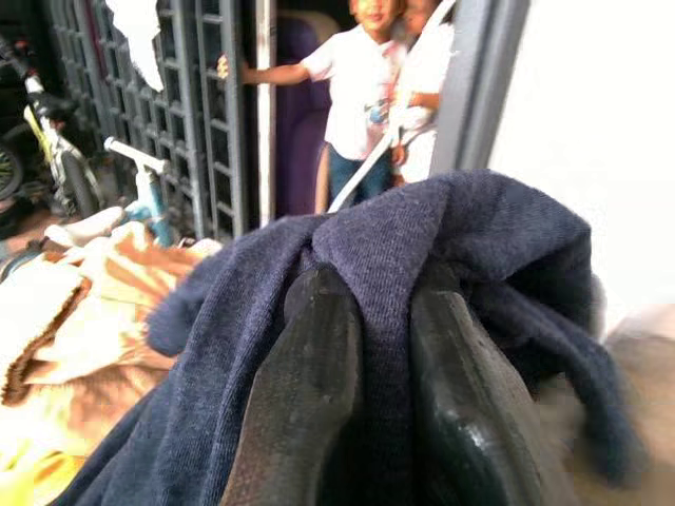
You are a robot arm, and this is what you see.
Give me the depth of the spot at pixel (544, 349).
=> 10.7 cm
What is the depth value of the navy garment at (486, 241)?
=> 10.5 cm
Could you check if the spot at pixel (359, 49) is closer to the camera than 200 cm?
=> yes
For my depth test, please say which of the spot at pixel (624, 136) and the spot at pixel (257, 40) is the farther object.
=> the spot at pixel (257, 40)
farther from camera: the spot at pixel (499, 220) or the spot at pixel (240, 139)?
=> the spot at pixel (240, 139)
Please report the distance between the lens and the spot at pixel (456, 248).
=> 10.1 cm
